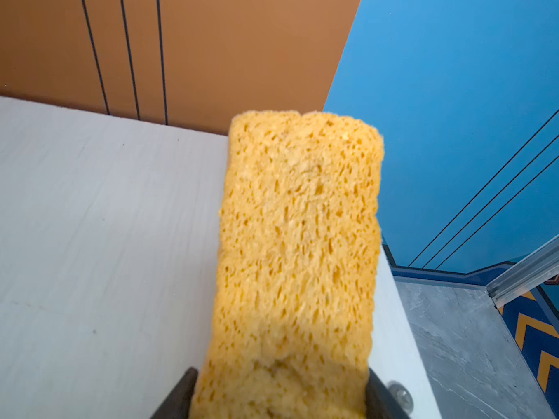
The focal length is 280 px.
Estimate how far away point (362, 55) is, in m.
0.327
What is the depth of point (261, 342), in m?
0.078
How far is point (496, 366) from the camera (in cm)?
55.8
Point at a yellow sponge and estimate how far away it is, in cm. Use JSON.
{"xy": [301, 250], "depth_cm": 8.0}
